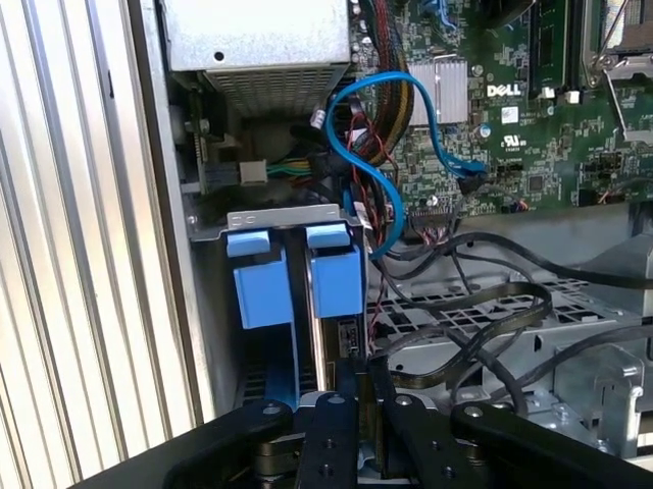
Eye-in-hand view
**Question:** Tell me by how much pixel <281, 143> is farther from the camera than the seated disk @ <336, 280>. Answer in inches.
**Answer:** 4.5 inches

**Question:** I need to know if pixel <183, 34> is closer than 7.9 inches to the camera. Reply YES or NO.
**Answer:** YES

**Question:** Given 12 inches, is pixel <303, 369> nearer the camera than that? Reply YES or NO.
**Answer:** YES

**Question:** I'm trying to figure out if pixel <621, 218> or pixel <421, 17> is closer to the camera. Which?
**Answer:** pixel <421, 17>

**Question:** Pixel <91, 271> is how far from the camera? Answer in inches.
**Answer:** 11.7 inches

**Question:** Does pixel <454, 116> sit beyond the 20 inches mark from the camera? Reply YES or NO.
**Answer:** NO

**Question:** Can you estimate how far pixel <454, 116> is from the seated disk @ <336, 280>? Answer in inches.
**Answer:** 7.4 inches

